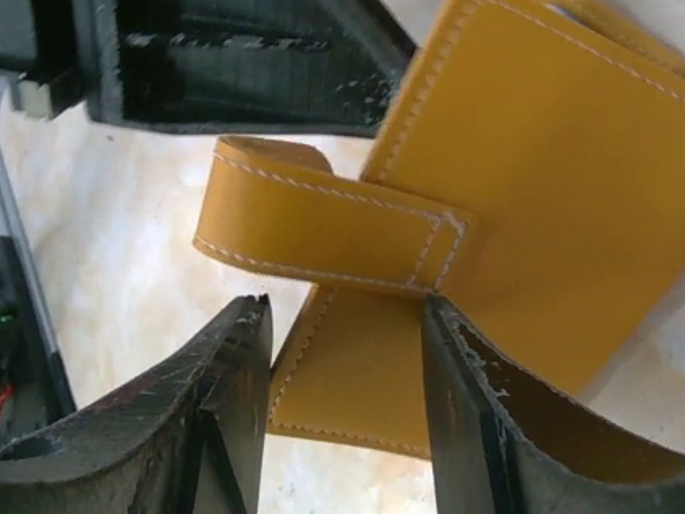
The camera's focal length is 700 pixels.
1. Is the point at [601, 398] or is the point at [468, 31] the farther one from the camera?
point at [601, 398]
2. checking depth order, the point at [227, 15] or the point at [459, 245] nearer the camera?
point at [459, 245]
3. Find the depth of the point at [659, 258]. Give it in centimeters. Round it. Digits only.
15
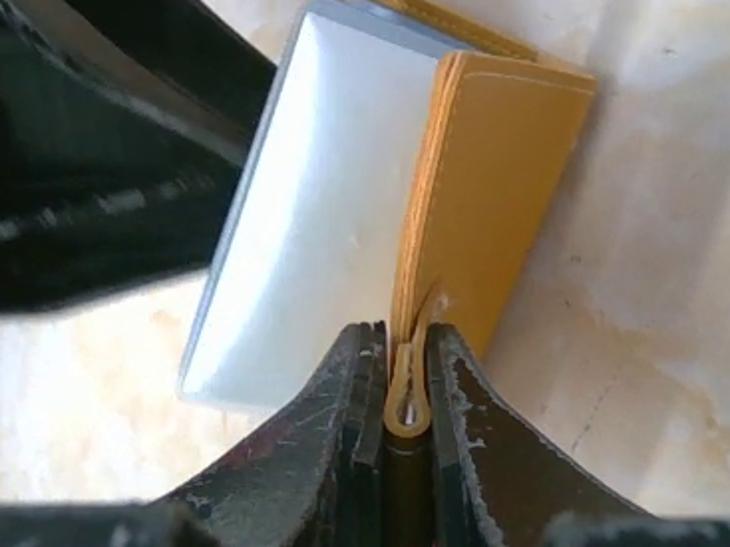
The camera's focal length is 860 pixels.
4. Is the point at [60, 380] or is the point at [709, 227] the farther one from the camera?
point at [60, 380]
5. checking depth order, the point at [482, 14] or the point at [213, 130] nearer the camera?
point at [213, 130]
6. Find the depth of the point at [180, 287]. Give it in centimeters. Round it. Digits only.
32
